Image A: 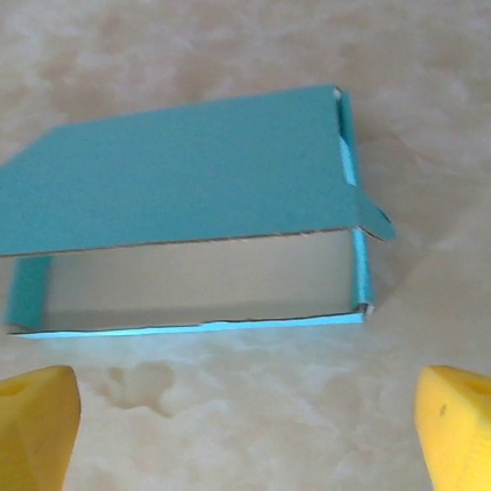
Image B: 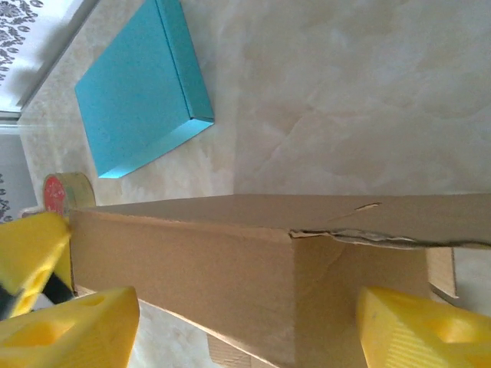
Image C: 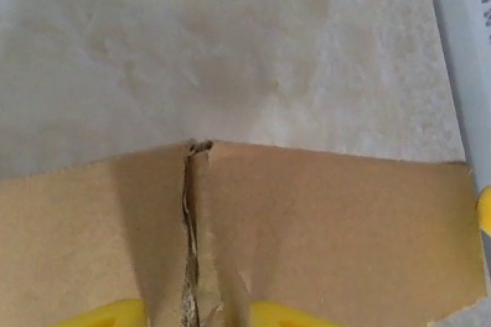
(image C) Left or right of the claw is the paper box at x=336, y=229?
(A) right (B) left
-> A
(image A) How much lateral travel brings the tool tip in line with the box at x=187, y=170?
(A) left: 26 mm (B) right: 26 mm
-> A
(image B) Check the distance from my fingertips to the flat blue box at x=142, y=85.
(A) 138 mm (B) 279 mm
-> B
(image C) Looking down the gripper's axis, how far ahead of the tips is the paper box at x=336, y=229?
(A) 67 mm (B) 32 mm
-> B
